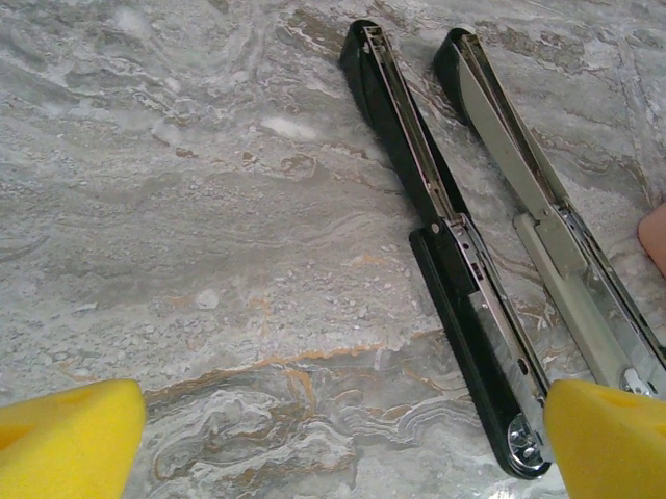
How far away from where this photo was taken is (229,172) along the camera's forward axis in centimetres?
22.9

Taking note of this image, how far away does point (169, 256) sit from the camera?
0.673 ft

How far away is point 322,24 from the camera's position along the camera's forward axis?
28.3 cm

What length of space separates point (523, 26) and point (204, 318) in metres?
0.359

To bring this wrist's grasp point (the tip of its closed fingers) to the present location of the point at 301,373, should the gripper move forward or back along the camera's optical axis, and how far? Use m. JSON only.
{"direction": "forward", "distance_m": 0.114}

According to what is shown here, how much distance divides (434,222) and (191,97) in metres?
0.158

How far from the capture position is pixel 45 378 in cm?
17.4

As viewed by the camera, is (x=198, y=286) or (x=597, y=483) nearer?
(x=597, y=483)

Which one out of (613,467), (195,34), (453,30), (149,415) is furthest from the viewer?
(453,30)

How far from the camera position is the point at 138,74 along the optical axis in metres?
0.230

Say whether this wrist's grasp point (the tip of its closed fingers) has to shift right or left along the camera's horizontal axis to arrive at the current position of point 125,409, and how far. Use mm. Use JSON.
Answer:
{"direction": "left", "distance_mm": 47}

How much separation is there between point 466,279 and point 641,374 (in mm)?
132

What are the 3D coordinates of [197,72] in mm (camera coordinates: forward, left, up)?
(242, 84, 106)

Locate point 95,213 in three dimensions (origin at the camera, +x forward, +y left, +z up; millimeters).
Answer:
(200, 120, 18)

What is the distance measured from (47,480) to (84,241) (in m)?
0.155

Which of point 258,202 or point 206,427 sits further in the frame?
point 258,202

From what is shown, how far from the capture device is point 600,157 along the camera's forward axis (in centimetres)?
33.2

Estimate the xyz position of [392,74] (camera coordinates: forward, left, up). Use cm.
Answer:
(25.4, -3.4, 11.0)

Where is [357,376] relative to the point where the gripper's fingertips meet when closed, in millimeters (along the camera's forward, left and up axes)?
(123, -9, -32)

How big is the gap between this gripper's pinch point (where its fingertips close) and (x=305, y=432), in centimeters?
12.1

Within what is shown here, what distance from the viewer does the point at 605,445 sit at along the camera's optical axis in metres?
0.073

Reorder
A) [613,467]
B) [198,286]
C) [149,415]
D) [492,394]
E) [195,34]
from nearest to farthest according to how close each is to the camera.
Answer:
1. [613,467]
2. [149,415]
3. [198,286]
4. [492,394]
5. [195,34]

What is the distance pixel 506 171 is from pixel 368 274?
0.409 ft

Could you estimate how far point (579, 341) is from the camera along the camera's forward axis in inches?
10.42

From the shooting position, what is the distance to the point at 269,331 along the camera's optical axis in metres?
0.209

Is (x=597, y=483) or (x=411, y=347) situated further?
(x=411, y=347)

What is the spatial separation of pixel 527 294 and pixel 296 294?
0.505 feet
